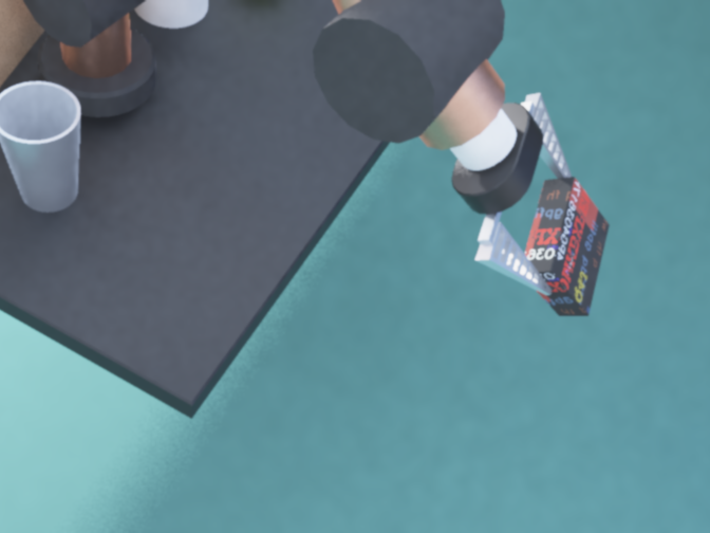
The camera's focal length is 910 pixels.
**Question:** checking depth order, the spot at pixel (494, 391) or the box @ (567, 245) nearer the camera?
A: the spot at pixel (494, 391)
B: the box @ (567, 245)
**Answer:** B

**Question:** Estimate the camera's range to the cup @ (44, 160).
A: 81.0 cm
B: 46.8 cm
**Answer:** A

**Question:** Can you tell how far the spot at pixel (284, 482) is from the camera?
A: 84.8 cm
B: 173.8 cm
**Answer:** B

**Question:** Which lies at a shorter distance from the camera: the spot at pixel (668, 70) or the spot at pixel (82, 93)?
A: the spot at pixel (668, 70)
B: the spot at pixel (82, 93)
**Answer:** B

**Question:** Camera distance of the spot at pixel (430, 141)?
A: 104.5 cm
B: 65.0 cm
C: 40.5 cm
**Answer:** B

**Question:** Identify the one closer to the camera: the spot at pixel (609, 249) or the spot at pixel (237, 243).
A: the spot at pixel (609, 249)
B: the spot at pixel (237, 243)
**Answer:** B

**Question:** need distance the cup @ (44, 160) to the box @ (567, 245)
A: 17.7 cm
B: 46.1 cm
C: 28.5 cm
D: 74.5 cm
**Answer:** B

